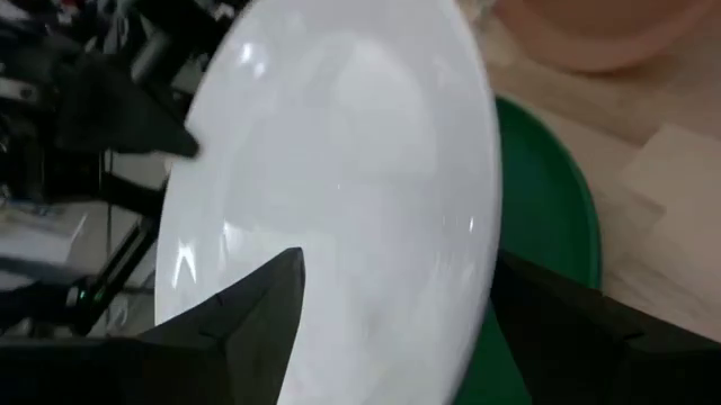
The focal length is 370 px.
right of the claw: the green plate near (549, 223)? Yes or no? Yes.
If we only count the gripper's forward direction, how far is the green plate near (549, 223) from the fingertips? Estimated 103 millimetres.
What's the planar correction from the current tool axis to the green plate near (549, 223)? Move the gripper 99 millimetres to the right and 31 millimetres down.
